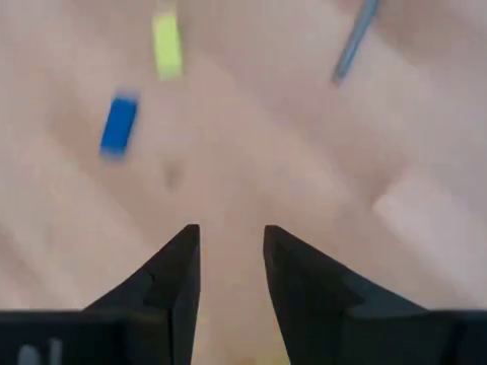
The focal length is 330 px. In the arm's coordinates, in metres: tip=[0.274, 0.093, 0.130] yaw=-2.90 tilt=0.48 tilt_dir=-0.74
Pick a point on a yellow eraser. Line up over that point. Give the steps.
Yellow eraser: pixel (165, 29)
Going straight down, the gripper lands at: (274, 212)
Error right in the image ≈ -0.085 m
Error up in the image ≈ 0.145 m
Image right, in the arm's axes = (cos(yaw), sin(yaw)) = (cos(-2.90), sin(-2.90)) = (-0.971, -0.239)
Image up, in the arm's axes = (-sin(yaw), cos(yaw)) = (0.239, -0.971)
Move = error right * image right + error up * image up = -0.085 * (-0.971, -0.239) + 0.145 * (0.239, -0.971) = (0.117, -0.120) m
New position = tip + move = (0.274, 0.093) + (0.117, -0.120) = (0.391, -0.027) m
Distance to move = sqrt(0.117^2 + (-0.120)^2) = 0.168 m
Lined up before moving (within 0.02 m)? 0.168 >= 0.02, so no
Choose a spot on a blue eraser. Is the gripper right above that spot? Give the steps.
Blue eraser: pixel (121, 118)
Going straight down, the gripper lands at: (274, 212)
Error right in the image ≈ -0.124 m
Error up in the image ≈ 0.077 m
Image right, in the arm's axes = (cos(yaw), sin(yaw)) = (cos(-2.90), sin(-2.90)) = (-0.971, -0.239)
Image up, in the arm's axes = (-sin(yaw), cos(yaw)) = (0.239, -0.971)
Move = error right * image right + error up * image up = -0.124 * (-0.971, -0.239) + 0.077 * (0.239, -0.971) = (0.139, -0.045) m
New position = tip + move = (0.274, 0.093) + (0.139, -0.045) = (0.413, 0.048) m
Distance to move = sqrt(0.139^2 + (-0.045)^2) = 0.146 m
Lined up (within 0.02 m)? 0.146 >= 0.02, so no
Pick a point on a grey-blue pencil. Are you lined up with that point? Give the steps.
Grey-blue pencil: pixel (364, 19)
Going straight down, the gripper lands at: (274, 212)
Error right in the image ≈ 0.063 m
Error up in the image ≈ 0.135 m
Image right, in the arm's axes = (cos(yaw), sin(yaw)) = (cos(-2.90), sin(-2.90)) = (-0.971, -0.239)
Image up, in the arm's axes = (-sin(yaw), cos(yaw)) = (0.239, -0.971)
Move = error right * image right + error up * image up = 0.063 * (-0.971, -0.239) + 0.135 * (0.239, -0.971) = (-0.029, -0.146) m
New position = tip + move = (0.274, 0.093) + (-0.029, -0.146) = (0.245, -0.053) m
Distance to move = sqrt((-0.029)^2 + (-0.146)^2) = 0.149 m
Lined up (within 0.02 m)? 0.149 >= 0.02, so no
